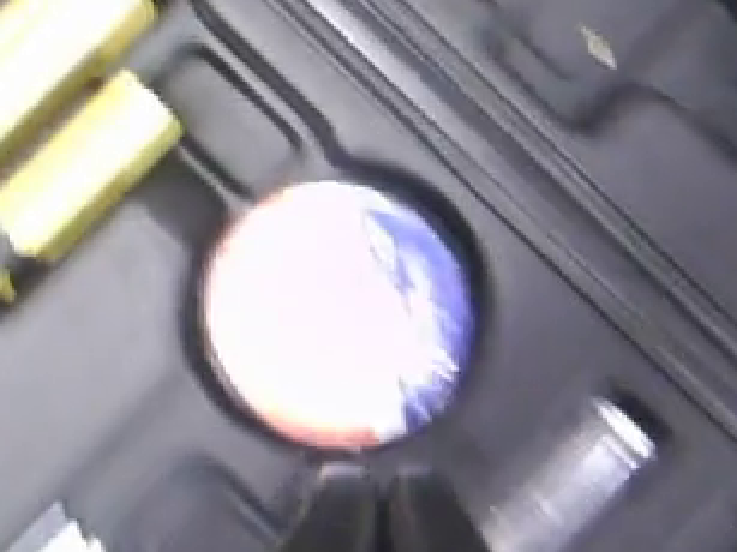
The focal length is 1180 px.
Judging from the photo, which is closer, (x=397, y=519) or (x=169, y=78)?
(x=397, y=519)

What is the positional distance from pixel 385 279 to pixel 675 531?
0.254 ft

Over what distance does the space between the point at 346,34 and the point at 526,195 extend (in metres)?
0.048

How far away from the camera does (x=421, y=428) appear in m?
0.237

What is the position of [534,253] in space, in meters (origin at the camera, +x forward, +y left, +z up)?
(0.237, -0.033, 0.005)

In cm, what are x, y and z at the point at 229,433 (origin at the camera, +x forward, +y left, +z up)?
(24.3, 2.9, -3.2)

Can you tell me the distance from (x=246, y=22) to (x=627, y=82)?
0.085 meters

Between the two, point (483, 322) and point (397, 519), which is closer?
point (397, 519)

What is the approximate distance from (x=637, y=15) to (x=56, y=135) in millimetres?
127

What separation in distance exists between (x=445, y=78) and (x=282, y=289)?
0.053 meters

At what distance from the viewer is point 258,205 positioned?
0.803 feet

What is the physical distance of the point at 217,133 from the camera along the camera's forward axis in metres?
0.251

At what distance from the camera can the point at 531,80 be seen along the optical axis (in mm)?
259

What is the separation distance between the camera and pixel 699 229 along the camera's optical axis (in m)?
0.237

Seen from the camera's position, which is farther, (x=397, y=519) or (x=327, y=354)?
(x=327, y=354)

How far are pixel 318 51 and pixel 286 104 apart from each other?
0.066 ft

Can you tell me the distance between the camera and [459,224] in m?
0.237

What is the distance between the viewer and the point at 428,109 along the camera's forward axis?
0.765ft

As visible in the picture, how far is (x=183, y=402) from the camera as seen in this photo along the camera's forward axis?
240 mm

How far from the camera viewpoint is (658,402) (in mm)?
239

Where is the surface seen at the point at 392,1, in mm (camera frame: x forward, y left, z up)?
(231, -5, 54)
